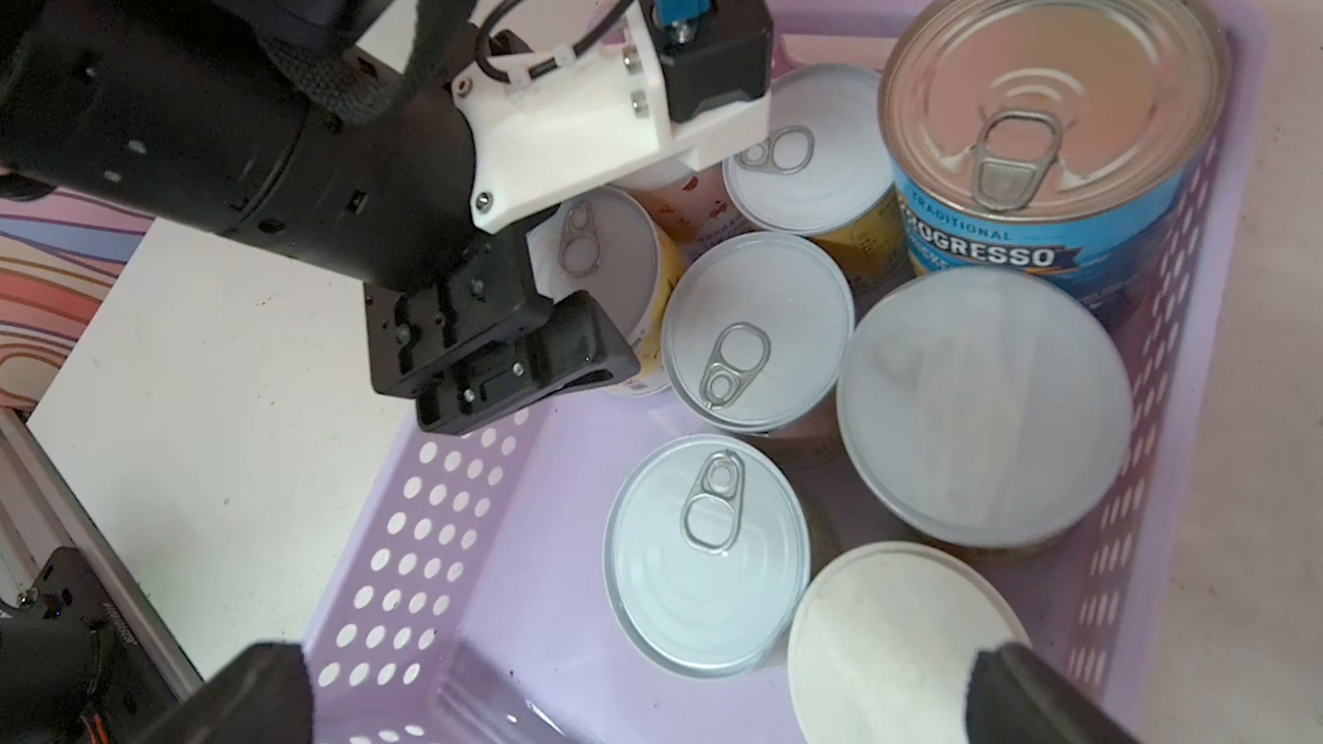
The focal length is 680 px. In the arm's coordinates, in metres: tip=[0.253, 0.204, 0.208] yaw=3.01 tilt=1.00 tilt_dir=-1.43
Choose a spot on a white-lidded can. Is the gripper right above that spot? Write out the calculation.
White-lidded can: pixel (902, 682)
Where the gripper would land: (822, 684)
Offset right in the picture ~ 0.023 m
Offset up in the picture ~ 0.000 m
Picture right, in the arm's axes = (cos(yaw), sin(yaw)) = (cos(3.01), sin(3.01)) = (-0.991, 0.131)
Picture up, in the arm's axes = (-sin(yaw), cos(yaw)) = (-0.131, -0.991)
Move = offset right * picture right + offset up * picture up = 0.023 * (-0.991, 0.131) + 0.000 * (-0.131, -0.991) = (-0.023, 0.003) m
Target = tip + move = (0.253, 0.204) + (-0.023, 0.003) = (0.230, 0.207) m
Length of the move = sqrt((-0.023)**2 + 0.003**2) = 0.023 m
Lined up (within 0.02 m)? 0.023 >= 0.02, so no
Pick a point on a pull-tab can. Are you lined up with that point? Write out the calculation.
Pull-tab can: pixel (705, 553)
Where the gripper would land: (822, 684)
Offset right in the picture ~ -0.039 m
Offset up in the picture ~ 0.037 m
Picture right, in the arm's axes = (cos(yaw), sin(yaw)) = (cos(3.01), sin(3.01)) = (-0.991, 0.131)
Picture up, in the arm's axes = (-sin(yaw), cos(yaw)) = (-0.131, -0.991)
Move = offset right * picture right + offset up * picture up = -0.039 * (-0.991, 0.131) + 0.037 * (-0.131, -0.991) = (0.034, -0.042) m
Target = tip + move = (0.253, 0.204) + (0.034, -0.042) = (0.287, 0.162) m
Length of the move = sqrt(0.034**2 + (-0.042)**2) = 0.054 m
Lined up (within 0.02 m)? 0.054 >= 0.02, so no
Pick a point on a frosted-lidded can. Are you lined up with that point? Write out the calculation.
Frosted-lidded can: pixel (985, 406)
Where the gripper would land: (822, 684)
Offset right in the picture ~ 0.057 m
Offset up in the picture ~ 0.066 m
Picture right, in the arm's axes = (cos(yaw), sin(yaw)) = (cos(3.01), sin(3.01)) = (-0.991, 0.131)
Picture up, in the arm's axes = (-sin(yaw), cos(yaw)) = (-0.131, -0.991)
Move = offset right * picture right + offset up * picture up = 0.057 * (-0.991, 0.131) + 0.066 * (-0.131, -0.991) = (-0.065, -0.058) m
Target = tip + move = (0.253, 0.204) + (-0.065, -0.058) = (0.188, 0.146) m
Length of the move = sqrt((-0.065)**2 + (-0.058)**2) = 0.087 m
Lined up (within 0.02 m)? 0.087 >= 0.02, so no
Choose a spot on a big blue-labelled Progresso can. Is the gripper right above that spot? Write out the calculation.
Big blue-labelled Progresso can: pixel (1049, 110)
Where the gripper would land: (822, 684)
Offset right in the picture ~ 0.088 m
Offset up in the picture ~ 0.137 m
Picture right, in the arm's axes = (cos(yaw), sin(yaw)) = (cos(3.01), sin(3.01)) = (-0.991, 0.131)
Picture up, in the arm's axes = (-sin(yaw), cos(yaw)) = (-0.131, -0.991)
Move = offset right * picture right + offset up * picture up = 0.088 * (-0.991, 0.131) + 0.137 * (-0.131, -0.991) = (-0.105, -0.124) m
Target = tip + move = (0.253, 0.204) + (-0.105, -0.124) = (0.148, 0.080) m
Length of the move = sqrt((-0.105)**2 + (-0.124)**2) = 0.162 m
Lined up (within 0.02 m)? 0.162 >= 0.02, so no
